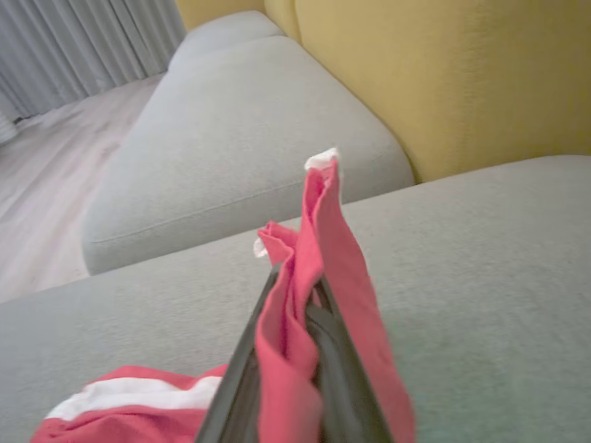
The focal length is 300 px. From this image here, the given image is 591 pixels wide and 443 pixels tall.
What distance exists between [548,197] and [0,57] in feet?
13.855

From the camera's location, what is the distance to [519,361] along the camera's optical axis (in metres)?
0.172

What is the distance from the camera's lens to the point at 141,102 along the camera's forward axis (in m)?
2.423

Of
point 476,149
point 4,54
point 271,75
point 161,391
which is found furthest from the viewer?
point 4,54

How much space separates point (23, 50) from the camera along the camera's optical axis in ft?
9.285

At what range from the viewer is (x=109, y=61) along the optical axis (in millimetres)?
3033

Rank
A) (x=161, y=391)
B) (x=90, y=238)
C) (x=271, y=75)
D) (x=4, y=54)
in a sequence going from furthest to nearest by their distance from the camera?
(x=4, y=54) → (x=271, y=75) → (x=90, y=238) → (x=161, y=391)

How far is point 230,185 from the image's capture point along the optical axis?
0.473m

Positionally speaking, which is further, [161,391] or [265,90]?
[265,90]

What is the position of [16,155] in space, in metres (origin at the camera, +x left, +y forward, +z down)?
(2.066, 2.208, -0.493)

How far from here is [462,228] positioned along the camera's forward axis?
26.8cm

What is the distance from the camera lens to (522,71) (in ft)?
1.178

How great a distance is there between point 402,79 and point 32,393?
22.86 inches

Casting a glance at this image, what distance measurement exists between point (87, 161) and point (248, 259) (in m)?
1.869

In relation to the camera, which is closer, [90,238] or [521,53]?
[521,53]

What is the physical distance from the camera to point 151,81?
9.649ft

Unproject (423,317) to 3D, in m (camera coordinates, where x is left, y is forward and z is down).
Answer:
(-0.089, 0.206, 0.066)

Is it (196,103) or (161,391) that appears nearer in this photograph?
(161,391)

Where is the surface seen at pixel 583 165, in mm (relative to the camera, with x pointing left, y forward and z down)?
(-310, 324, -61)

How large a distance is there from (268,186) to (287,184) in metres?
0.029

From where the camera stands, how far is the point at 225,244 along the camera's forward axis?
13.14 inches

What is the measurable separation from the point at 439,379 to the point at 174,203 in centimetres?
42.2

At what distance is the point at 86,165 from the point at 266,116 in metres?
1.570
